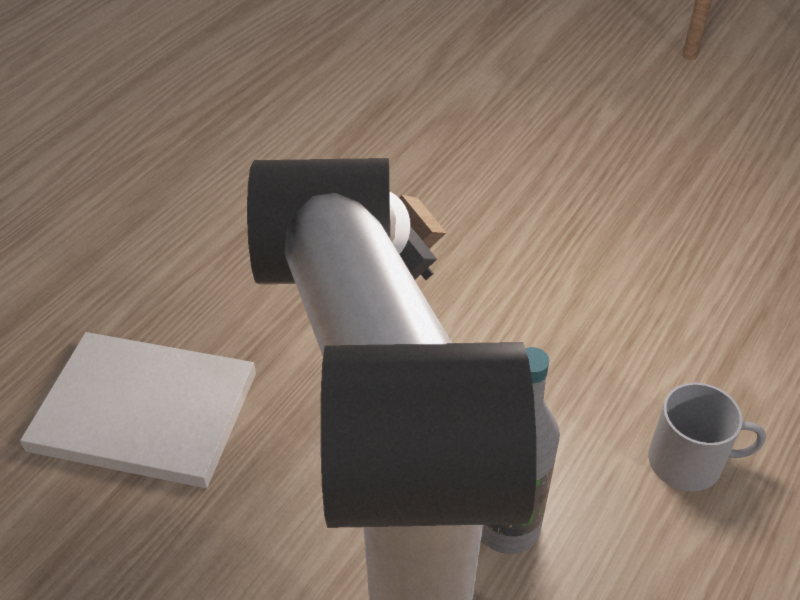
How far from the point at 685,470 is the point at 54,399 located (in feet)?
2.548

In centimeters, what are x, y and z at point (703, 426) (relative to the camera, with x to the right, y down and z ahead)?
(37.2, 15.5, 116.3)

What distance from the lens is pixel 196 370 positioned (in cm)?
122.6

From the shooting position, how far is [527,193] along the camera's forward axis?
1.497 m

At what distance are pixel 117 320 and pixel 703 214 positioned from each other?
887 mm

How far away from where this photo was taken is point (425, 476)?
19.77 inches

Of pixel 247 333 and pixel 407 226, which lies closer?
pixel 407 226

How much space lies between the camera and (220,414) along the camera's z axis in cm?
117.9

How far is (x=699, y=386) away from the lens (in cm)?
111.7

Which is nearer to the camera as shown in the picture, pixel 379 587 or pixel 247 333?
pixel 379 587

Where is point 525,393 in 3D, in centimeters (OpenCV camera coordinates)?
(6.7, 5.0, 50.7)

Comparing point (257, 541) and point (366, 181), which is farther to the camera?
point (257, 541)

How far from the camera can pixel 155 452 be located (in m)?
1.141

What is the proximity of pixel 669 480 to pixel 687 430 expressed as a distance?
0.273 feet

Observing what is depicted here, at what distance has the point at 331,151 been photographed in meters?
1.572

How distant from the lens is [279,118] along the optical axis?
1635 mm

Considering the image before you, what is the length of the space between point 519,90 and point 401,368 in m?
1.256

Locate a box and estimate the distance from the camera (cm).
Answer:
[142, 409], 118.5 cm
